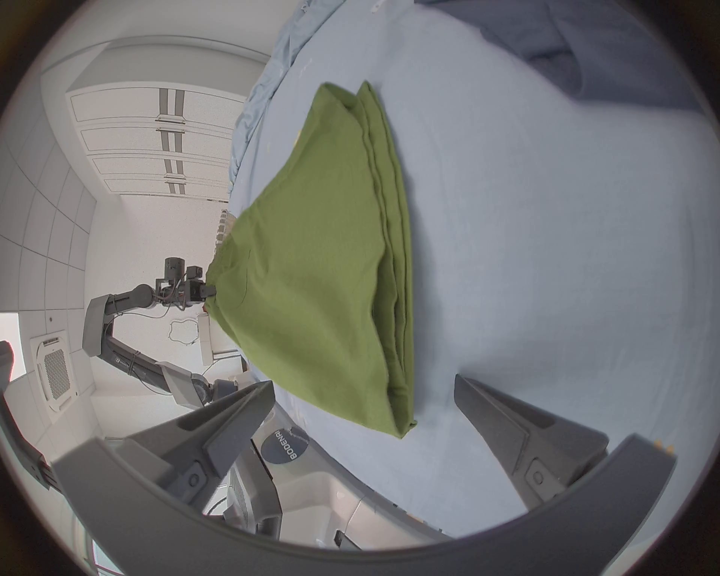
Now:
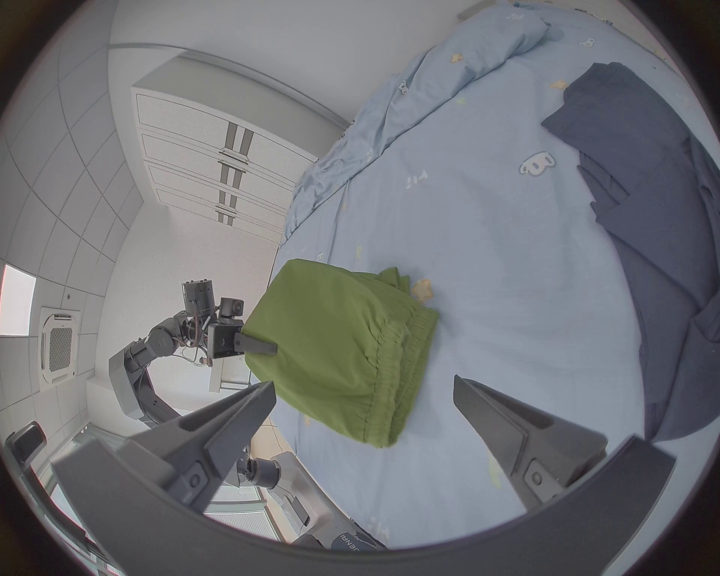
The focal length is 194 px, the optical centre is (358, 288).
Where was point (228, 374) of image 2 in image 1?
[218, 345]
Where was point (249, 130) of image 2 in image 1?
[180, 90]
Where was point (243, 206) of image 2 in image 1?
[191, 169]
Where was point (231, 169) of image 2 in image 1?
[170, 133]
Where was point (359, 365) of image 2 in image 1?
moved
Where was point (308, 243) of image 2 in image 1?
[244, 172]
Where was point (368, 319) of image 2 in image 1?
moved
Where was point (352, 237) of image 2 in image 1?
[266, 140]
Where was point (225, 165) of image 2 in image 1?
[163, 132]
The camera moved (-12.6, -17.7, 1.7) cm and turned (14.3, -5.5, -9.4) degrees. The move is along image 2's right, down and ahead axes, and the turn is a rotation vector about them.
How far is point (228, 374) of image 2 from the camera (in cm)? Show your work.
Match in image 1: (218, 345)
Lens distortion: too large to triangulate
Depth by eye: about 298.5 cm
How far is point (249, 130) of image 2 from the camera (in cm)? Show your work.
Match in image 1: (180, 90)
Lens distortion: too large to triangulate
Depth by eye: about 92.5 cm
